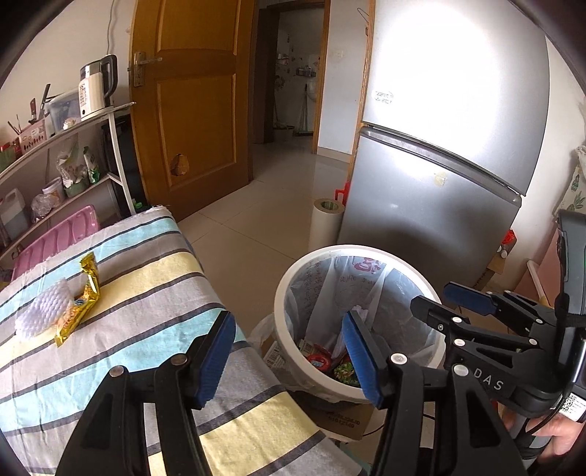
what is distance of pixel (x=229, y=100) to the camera About 1055 mm
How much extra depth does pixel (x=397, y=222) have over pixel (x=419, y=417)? About 521 mm
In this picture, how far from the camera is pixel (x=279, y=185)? About 1598 mm
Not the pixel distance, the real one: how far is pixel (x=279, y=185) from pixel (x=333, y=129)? About 1084 mm
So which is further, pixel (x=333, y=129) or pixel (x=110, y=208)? Pixel (x=333, y=129)
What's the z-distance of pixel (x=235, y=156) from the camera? About 1335 mm
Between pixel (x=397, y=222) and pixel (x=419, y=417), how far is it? About 597 mm
